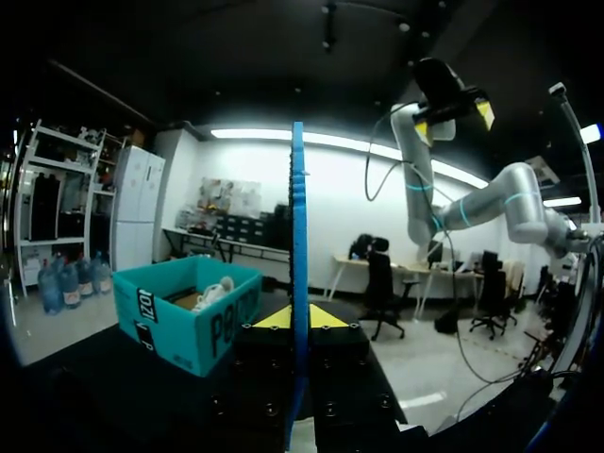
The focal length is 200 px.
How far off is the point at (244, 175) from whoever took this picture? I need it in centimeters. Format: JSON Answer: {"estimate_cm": 331.4}
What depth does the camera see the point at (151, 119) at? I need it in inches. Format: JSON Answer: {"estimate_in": 96.3}
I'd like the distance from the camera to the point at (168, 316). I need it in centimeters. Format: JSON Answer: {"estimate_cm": 28.1}
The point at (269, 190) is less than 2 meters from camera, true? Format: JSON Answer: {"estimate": false}
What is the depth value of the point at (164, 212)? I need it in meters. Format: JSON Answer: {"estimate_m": 2.839}
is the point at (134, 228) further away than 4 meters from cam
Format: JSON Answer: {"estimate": false}
